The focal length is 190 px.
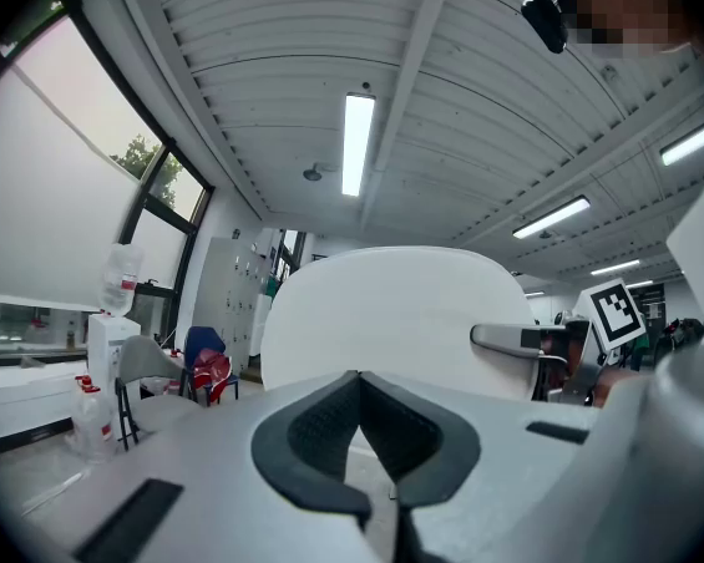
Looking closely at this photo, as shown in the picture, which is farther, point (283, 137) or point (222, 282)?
point (222, 282)

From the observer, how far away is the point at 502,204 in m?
2.15

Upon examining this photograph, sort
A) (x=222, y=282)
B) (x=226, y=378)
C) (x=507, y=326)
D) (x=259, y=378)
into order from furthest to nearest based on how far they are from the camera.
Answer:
(x=259, y=378)
(x=222, y=282)
(x=226, y=378)
(x=507, y=326)

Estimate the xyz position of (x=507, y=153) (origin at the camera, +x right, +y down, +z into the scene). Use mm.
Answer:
(1585, -1317, 1360)

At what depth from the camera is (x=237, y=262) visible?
2078mm

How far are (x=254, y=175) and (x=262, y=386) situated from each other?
9.707 ft

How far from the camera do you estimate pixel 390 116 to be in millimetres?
1181

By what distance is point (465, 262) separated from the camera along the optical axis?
0.22 m

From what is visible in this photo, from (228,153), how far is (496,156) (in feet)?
9.92

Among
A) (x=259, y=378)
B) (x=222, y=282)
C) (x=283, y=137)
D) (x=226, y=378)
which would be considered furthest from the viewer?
(x=259, y=378)

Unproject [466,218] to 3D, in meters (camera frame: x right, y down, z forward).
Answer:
(1.863, -1.032, 2.696)

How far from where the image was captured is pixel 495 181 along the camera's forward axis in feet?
5.84

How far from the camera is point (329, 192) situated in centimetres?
263.3

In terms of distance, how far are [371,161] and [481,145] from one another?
1162 mm

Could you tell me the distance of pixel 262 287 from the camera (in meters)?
2.88

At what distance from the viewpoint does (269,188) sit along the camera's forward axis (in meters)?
2.65

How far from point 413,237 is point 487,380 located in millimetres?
3675

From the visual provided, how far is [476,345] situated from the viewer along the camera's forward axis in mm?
179

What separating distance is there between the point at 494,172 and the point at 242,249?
3145 mm

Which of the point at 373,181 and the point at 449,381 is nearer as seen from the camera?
the point at 449,381

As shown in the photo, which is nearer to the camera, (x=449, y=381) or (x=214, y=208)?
(x=449, y=381)

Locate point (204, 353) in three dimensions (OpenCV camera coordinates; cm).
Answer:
(-133.5, 64.9, 141.0)

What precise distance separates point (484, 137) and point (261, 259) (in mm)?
3170
